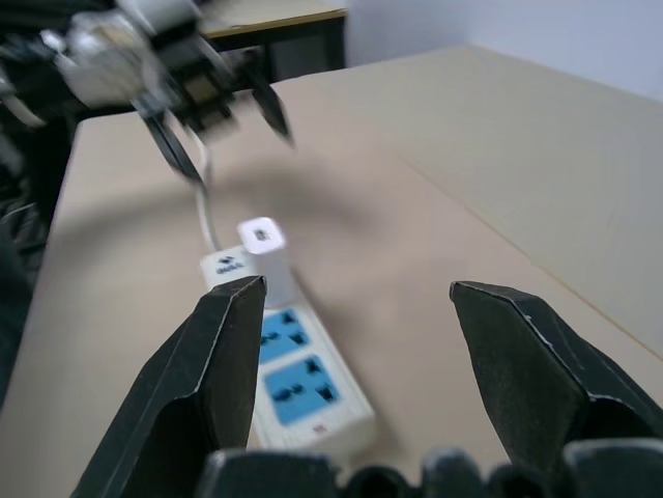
**Question:** Any idea how far the spot at <169, 54> is from the spot at <163, 216> in cm? Round it. Number only.
**Answer:** 17

**Question:** depth check: the spot at <169, 54> vs the spot at <236, 292>, which is farther
**Answer:** spot at <169, 54>

**Question:** Distance from the spot at <77, 189> to the spot at <546, 338> in cm? Round it. Number only.
**Answer:** 52

**Question:** I want to know how far the spot at <163, 216> is from the camera. [cm] Round it. Number only.
**Answer:** 40

